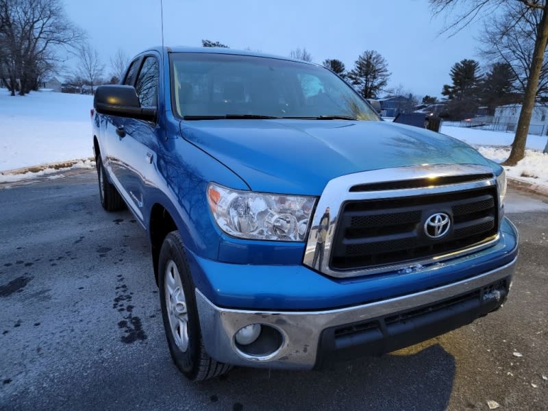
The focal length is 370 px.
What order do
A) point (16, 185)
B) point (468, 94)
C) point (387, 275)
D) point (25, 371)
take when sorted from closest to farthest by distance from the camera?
point (387, 275) < point (25, 371) < point (16, 185) < point (468, 94)

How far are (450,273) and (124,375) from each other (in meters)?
1.75

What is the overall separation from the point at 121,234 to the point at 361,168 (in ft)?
11.1

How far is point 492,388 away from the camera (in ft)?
6.59

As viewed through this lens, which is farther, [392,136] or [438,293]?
[392,136]

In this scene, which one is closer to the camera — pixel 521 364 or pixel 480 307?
pixel 480 307

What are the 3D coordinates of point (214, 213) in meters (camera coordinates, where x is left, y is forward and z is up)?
(0.25, 1.58, -0.03)

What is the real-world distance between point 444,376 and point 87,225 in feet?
13.3

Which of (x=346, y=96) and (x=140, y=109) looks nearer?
(x=140, y=109)

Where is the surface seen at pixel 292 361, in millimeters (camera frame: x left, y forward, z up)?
(-78, 1542, -642)

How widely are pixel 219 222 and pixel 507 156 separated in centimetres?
1244

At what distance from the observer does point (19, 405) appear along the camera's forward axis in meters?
1.80

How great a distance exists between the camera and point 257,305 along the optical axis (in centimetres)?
145

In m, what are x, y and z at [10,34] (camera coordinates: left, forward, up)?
(24.54, 34.91, 15.93)

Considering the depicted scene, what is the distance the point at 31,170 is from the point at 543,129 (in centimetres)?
5188

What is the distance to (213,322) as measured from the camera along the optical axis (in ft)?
4.97

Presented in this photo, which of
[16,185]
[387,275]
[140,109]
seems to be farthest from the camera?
[16,185]

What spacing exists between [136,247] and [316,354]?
2.84 m

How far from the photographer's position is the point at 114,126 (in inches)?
141

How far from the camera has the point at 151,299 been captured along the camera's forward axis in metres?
2.85

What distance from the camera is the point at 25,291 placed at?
290cm

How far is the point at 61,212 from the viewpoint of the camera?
5004 mm

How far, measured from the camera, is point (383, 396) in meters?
1.93
